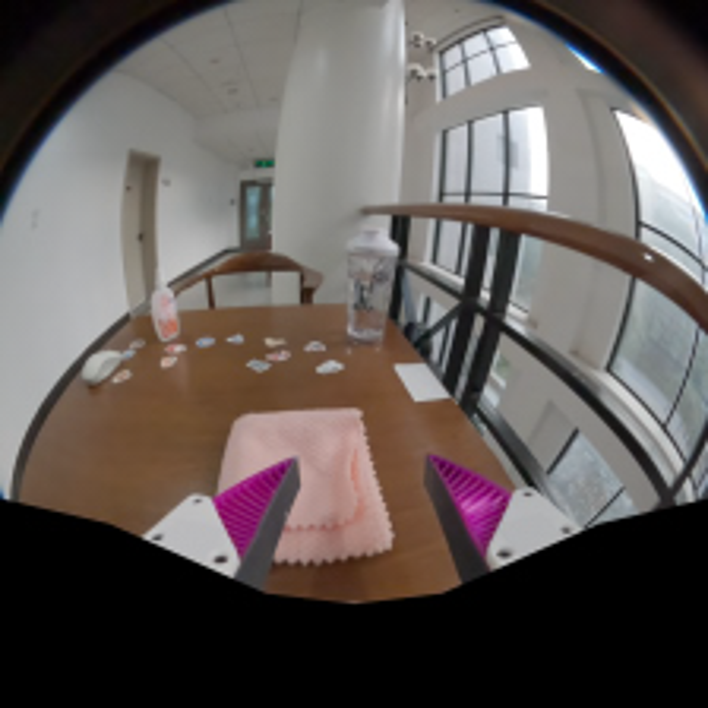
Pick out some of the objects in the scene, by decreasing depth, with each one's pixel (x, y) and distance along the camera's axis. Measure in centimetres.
1. wooden chair: [244, 263], 111.8 cm
2. clear plastic bottle: [165, 320], 46.0 cm
3. clear plastic bottle: [371, 254], 42.8 cm
4. white paper: [418, 380], 42.3 cm
5. pink cloth: [336, 513], 20.1 cm

